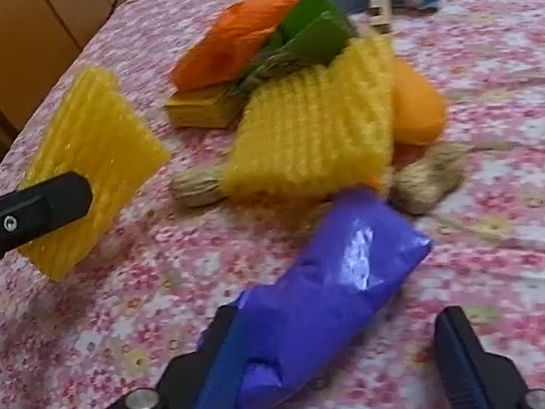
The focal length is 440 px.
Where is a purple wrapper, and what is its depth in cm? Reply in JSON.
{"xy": [362, 251], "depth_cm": 12.8}
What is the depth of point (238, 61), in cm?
19.1
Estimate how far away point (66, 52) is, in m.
0.78
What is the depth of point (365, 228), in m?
0.13
